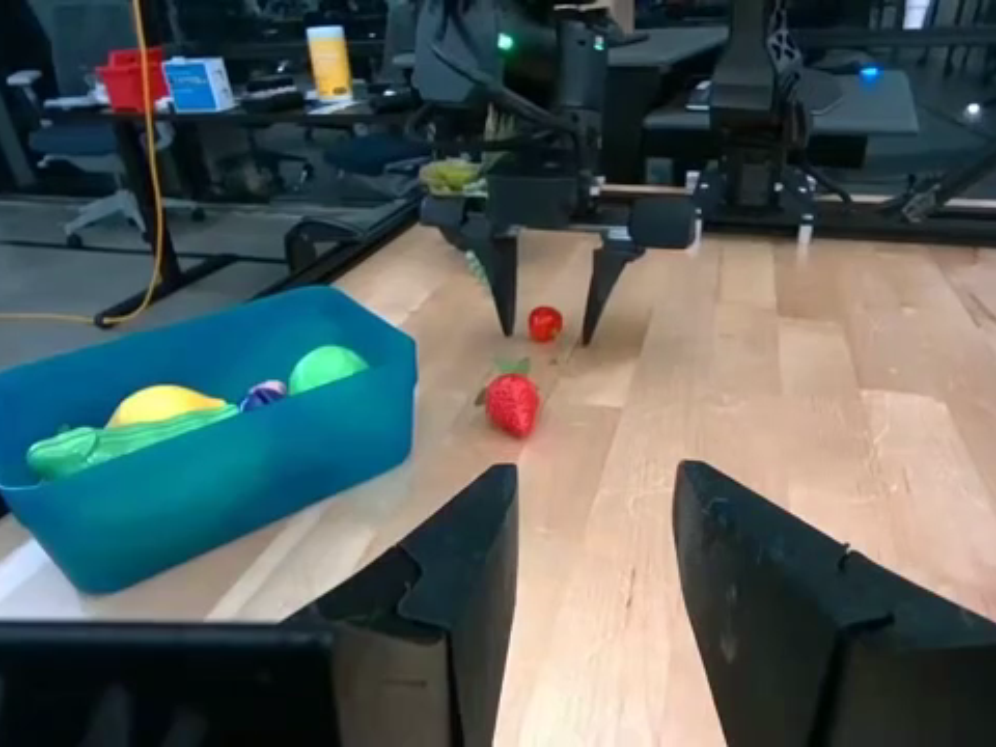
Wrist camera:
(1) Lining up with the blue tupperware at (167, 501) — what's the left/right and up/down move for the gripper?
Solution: left by 16.4 centimetres; down by 9.1 centimetres
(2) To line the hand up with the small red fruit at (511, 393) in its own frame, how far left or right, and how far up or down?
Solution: left by 1.9 centimetres; down by 8.1 centimetres
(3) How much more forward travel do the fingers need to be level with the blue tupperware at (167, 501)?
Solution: around 15.5 centimetres
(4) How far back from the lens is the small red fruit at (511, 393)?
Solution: around 37.9 centimetres
